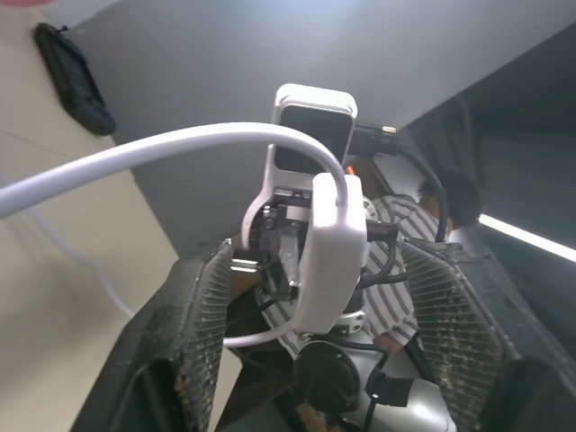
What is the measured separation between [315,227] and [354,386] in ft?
0.867

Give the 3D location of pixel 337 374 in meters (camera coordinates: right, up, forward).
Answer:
(0.044, -0.138, 0.310)

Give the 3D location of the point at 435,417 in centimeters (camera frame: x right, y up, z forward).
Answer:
(12.3, -16.7, 29.3)

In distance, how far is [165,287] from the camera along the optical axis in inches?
2.86

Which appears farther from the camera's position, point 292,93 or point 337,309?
point 292,93

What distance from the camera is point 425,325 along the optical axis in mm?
84

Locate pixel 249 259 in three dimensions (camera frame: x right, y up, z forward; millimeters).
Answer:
(-22, -24, 206)

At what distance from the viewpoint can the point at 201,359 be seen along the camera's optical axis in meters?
0.069

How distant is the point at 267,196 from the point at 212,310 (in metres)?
0.138

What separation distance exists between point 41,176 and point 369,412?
32.5cm

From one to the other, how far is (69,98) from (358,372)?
21.32 inches

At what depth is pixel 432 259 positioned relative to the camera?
86 mm

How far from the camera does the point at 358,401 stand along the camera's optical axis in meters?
0.309

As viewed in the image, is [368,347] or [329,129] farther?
[368,347]

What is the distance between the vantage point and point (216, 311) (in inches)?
3.24

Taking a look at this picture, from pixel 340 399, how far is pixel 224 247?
10.51 inches

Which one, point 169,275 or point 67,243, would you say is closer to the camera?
point 169,275

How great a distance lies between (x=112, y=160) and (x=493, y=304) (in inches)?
2.92

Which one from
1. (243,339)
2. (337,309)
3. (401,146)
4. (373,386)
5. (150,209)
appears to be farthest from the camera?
(150,209)

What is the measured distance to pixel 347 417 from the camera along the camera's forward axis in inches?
12.51

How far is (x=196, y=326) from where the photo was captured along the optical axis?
0.065m

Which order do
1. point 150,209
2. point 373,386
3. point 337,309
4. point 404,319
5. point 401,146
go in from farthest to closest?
point 404,319 > point 150,209 > point 373,386 > point 401,146 > point 337,309

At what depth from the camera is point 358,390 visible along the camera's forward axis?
0.308m
